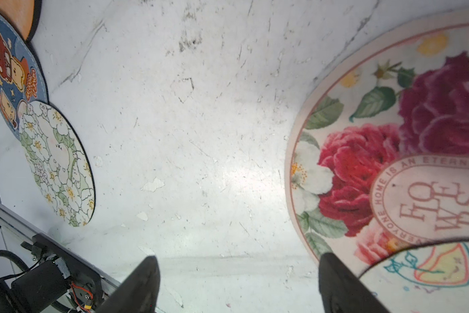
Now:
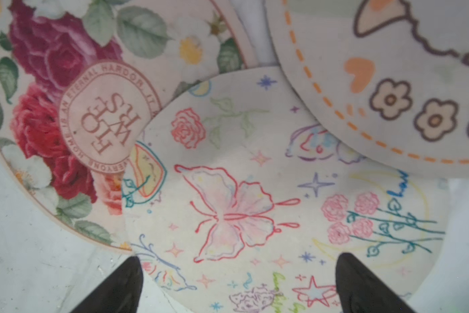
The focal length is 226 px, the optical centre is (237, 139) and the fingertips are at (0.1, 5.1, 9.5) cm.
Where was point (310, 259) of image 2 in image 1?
out of view
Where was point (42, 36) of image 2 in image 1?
[456, 102]
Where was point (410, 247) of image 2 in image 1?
out of view
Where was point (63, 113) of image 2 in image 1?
[399, 165]
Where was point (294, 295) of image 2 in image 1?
out of view
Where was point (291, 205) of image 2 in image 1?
out of view
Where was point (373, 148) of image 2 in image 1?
out of view
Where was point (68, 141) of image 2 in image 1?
[378, 185]
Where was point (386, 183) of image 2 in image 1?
out of view
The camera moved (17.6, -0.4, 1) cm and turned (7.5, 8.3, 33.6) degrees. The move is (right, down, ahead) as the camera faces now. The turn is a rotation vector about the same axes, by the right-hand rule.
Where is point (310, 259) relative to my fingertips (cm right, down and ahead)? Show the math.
Match in image 1: out of view, so can't triangulate
Depth by eye ~ 13.7 cm
Right of the camera ~ 4.4 cm
Down from the camera ~ 6.8 cm
Offset = (right, down, depth) - fingertips = (4.4, 6.8, 13.7) - (0.1, 5.1, 9.5) = (4.3, 1.7, 4.2) cm
If I closed now, would that point be between the fingertips? no
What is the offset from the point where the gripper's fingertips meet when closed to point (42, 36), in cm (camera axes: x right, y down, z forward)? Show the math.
Match in image 1: (456, 102)
Lens distortion: small
Corrected for the turn = (456, 102) rotated by (-7.5, -8.3, -33.6) degrees = (355, 43)
Shift in x = 355 - 42 = 313 px
Pixels from centre = 355 - 237 = 118 px
Depth = (focal length * move right - pixels from centre * move ahead) / shift = (226 * 17.6 - 118 * 1) / 313 = (3977.6 - 118) / 313 = 3859.6 / 313 = 12.3 cm
Right of the camera ~ -10.7 cm
Down from the camera ~ -5.3 cm
Offset = (right, down, depth) - fingertips = (-10.7, -5.3, 12.3) - (0.1, 5.1, 9.5) = (-10.8, -10.4, 2.8) cm
If I closed now, would that point be between the fingertips? no
